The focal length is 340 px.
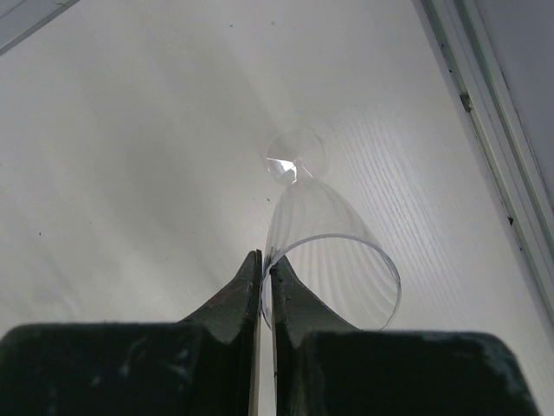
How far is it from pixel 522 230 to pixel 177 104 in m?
0.364

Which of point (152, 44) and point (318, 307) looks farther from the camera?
point (152, 44)

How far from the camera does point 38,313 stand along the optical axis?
395mm

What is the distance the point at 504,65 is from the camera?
30.1 centimetres

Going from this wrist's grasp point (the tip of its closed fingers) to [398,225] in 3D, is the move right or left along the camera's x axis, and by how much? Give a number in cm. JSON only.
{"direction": "right", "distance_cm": 12.6}

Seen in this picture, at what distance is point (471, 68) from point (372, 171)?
0.414ft

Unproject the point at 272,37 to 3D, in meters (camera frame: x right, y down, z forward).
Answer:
(-0.004, -0.157, 0.306)

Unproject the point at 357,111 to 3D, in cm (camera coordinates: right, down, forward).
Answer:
(7.5, -9.3, 31.6)

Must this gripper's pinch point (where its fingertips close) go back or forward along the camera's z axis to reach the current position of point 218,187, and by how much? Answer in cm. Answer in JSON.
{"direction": "forward", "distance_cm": 19.4}

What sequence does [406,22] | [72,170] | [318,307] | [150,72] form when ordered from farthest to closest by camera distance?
1. [72,170]
2. [150,72]
3. [406,22]
4. [318,307]

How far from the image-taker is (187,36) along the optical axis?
1.017 ft

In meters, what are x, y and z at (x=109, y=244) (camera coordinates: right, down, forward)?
(-0.182, 0.037, 0.367)

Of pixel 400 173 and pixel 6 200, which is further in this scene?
pixel 6 200

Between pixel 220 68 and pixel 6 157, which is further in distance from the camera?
pixel 6 157

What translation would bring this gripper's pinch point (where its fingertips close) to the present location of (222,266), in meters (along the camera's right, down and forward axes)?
(-0.054, 0.040, 0.216)

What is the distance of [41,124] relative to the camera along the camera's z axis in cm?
33.9

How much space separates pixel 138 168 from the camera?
0.344 meters

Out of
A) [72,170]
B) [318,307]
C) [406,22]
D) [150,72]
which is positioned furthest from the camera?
[72,170]

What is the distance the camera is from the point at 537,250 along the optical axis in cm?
34.1

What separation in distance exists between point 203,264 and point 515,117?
33.7cm

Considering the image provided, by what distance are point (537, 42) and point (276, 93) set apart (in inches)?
8.88

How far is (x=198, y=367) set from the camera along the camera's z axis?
31 millimetres

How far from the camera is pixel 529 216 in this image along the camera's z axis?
1.094ft

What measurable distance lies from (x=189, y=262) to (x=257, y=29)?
0.240 m

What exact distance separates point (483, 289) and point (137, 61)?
16.38 inches

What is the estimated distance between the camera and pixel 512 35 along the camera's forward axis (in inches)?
11.48

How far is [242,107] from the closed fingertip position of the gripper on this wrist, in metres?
0.212
